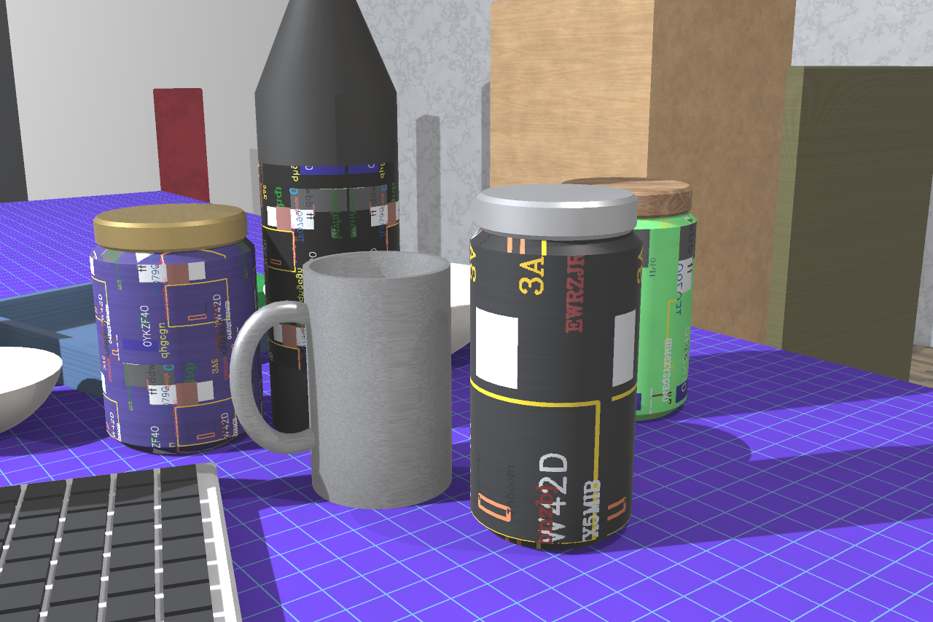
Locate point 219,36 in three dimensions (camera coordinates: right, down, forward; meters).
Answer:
(-0.955, -1.065, 3.711)

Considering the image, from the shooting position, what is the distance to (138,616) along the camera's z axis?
0.327 metres

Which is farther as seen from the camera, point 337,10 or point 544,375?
point 337,10

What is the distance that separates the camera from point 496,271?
15.03 inches

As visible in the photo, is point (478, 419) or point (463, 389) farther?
point (463, 389)

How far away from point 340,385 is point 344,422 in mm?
17

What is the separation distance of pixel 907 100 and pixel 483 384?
6.164 ft

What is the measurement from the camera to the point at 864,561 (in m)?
0.396

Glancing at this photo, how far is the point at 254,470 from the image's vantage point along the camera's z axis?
0.489 meters

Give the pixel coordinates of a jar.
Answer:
(173, 323)

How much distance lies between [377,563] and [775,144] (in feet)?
6.899

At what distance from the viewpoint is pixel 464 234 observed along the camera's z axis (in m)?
4.136

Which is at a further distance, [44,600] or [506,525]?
[506,525]

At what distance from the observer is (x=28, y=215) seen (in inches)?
53.36

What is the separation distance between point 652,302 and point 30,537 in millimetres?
330

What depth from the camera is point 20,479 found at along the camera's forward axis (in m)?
0.478

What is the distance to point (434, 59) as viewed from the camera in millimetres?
4039

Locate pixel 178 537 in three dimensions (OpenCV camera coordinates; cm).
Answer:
(-11.5, 9.0, 38.3)
